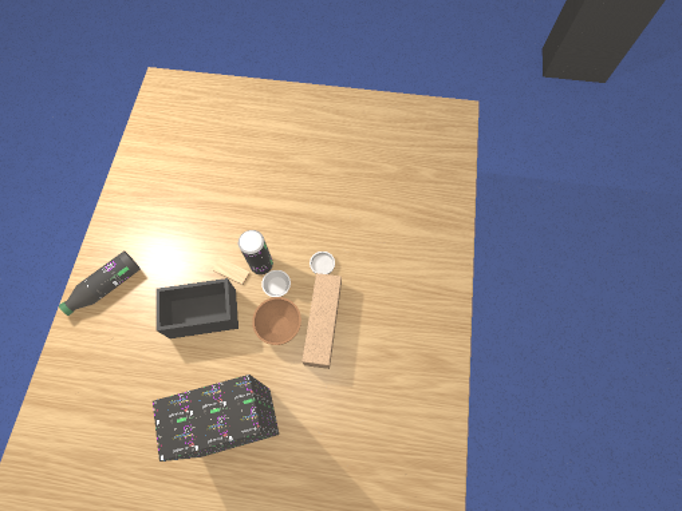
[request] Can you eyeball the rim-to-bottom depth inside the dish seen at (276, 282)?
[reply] roughly 1.7 centimetres
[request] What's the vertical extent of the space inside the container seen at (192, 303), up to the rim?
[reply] roughly 7.2 centimetres
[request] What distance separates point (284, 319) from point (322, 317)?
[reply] roughly 9.6 centimetres
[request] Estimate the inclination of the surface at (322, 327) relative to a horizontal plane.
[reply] roughly 0°
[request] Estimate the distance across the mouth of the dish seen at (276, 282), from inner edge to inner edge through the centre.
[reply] roughly 5.7 centimetres
